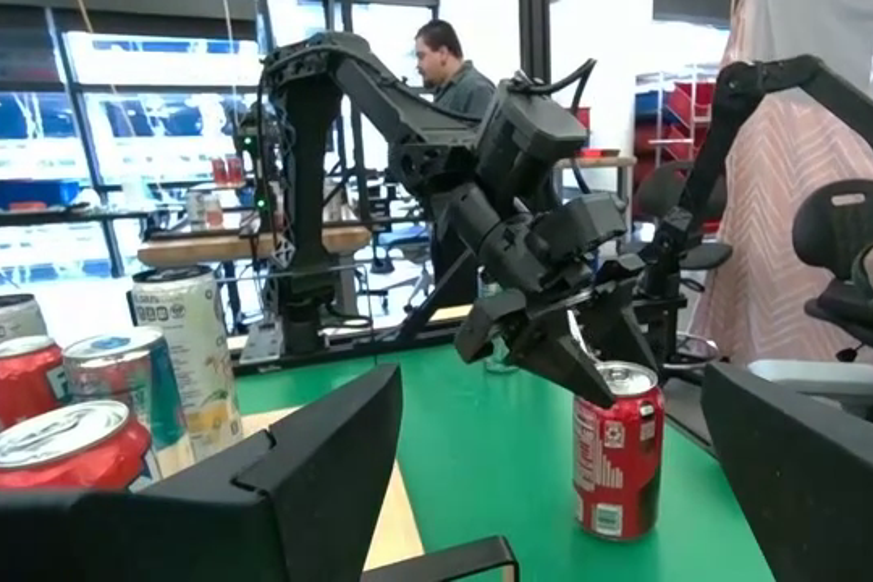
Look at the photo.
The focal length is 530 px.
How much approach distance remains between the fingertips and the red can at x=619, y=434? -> 21.8cm
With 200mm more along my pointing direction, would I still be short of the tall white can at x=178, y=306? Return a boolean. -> true
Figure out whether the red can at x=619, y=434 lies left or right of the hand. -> right
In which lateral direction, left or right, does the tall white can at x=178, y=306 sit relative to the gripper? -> left
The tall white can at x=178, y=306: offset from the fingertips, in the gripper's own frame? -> left 25.6cm, down 8.5cm and forward 26.6cm
